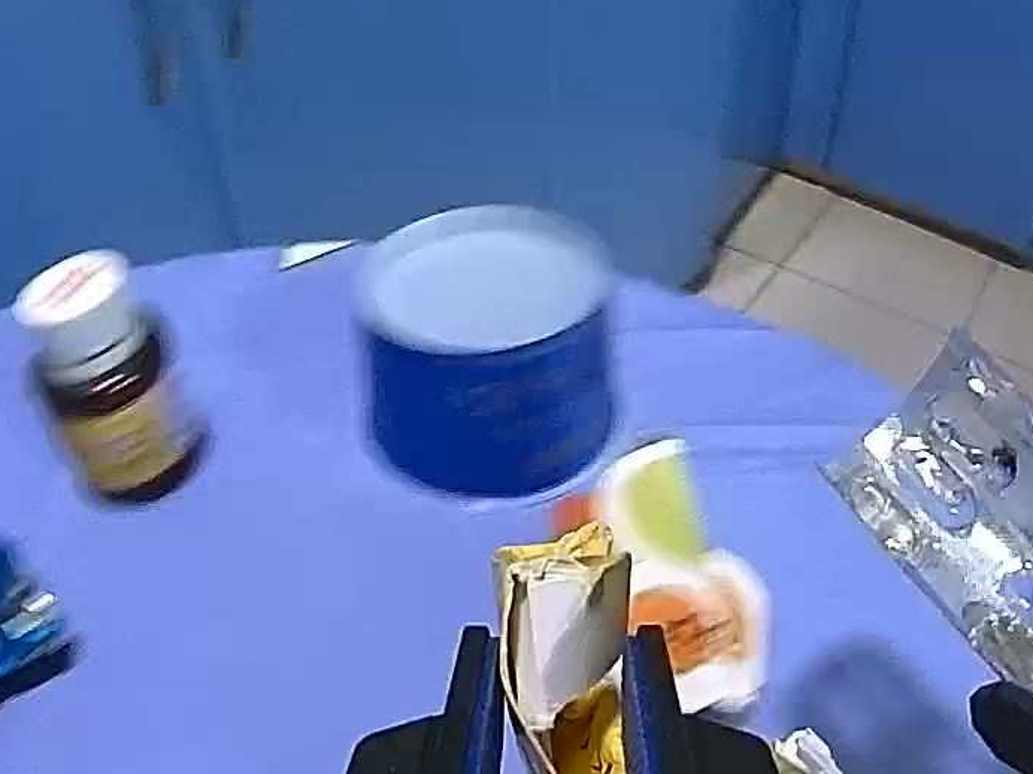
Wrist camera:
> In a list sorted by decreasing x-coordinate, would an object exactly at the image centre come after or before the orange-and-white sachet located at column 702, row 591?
after
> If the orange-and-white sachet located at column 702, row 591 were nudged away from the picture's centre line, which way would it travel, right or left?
right
